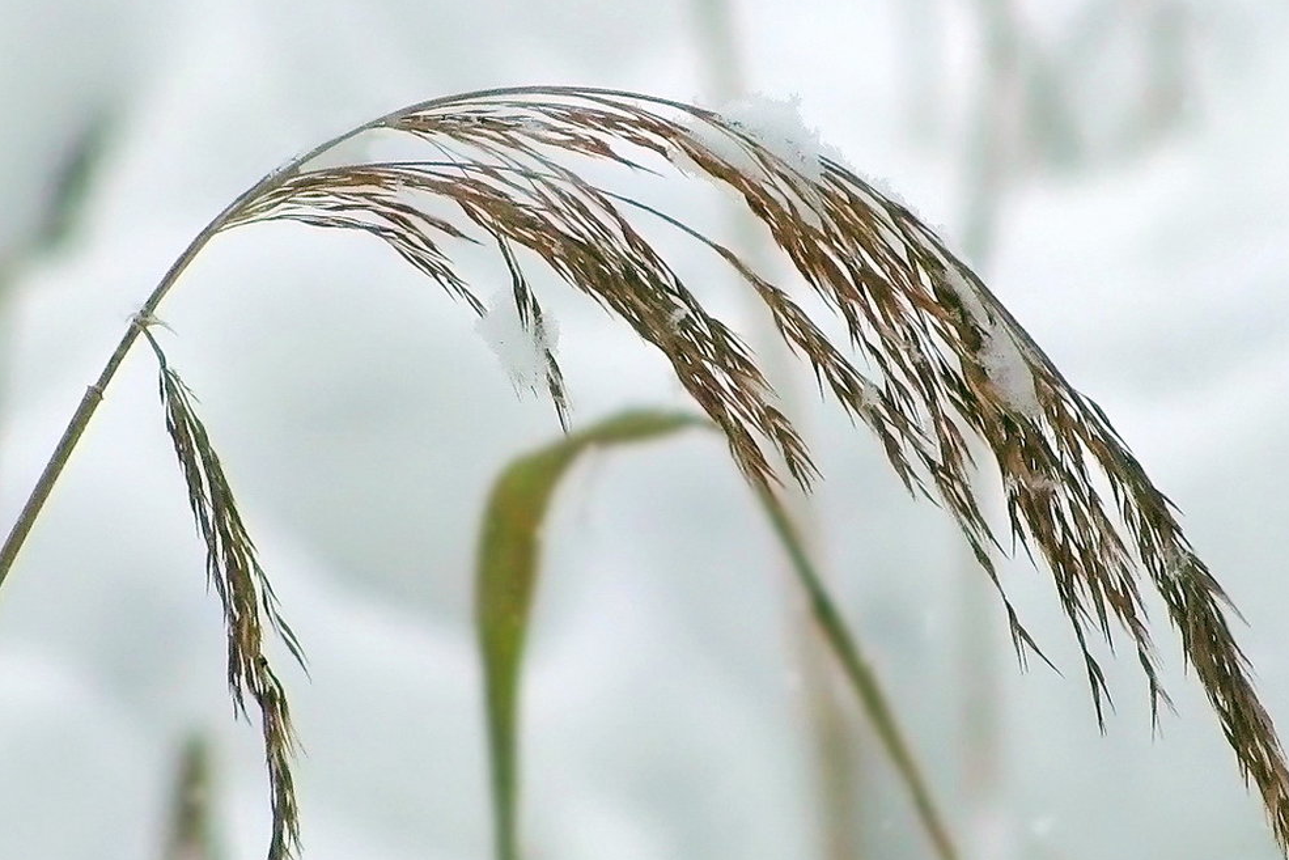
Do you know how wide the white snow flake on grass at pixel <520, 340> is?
1.1 centimeters.

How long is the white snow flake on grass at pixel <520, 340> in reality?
1.7 centimeters.

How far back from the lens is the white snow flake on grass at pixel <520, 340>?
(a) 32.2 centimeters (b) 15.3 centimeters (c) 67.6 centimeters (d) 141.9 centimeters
(a) 32.2 centimeters

